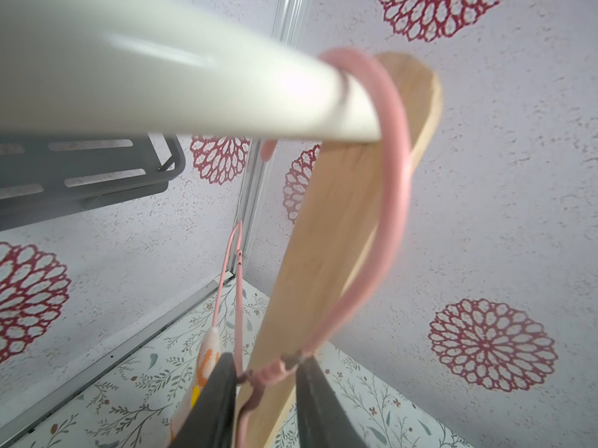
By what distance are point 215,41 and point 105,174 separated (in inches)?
10.26

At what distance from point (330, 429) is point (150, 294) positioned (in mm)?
503

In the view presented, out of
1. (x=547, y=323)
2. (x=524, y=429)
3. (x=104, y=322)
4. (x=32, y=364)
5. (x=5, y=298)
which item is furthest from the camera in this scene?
(x=524, y=429)

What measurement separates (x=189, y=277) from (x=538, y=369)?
0.652 m

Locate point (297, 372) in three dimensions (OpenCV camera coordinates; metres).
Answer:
(-0.001, 0.048, 0.087)

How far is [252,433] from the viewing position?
12.3cm

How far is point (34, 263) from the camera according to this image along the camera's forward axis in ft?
0.885

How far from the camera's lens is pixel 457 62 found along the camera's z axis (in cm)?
39.4

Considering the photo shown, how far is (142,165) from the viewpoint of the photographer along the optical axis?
260 mm

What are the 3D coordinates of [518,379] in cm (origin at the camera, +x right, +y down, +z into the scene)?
(36.7, 24.6, 47.0)

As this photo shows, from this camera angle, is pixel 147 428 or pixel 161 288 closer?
pixel 147 428

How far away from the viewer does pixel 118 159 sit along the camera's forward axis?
0.239 meters

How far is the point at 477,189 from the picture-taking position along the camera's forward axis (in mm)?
427

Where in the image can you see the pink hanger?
(392, 194)

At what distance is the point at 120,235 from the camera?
353 millimetres

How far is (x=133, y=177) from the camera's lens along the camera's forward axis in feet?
0.802

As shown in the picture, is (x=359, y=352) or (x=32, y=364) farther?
(x=359, y=352)

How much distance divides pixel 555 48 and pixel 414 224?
270 mm
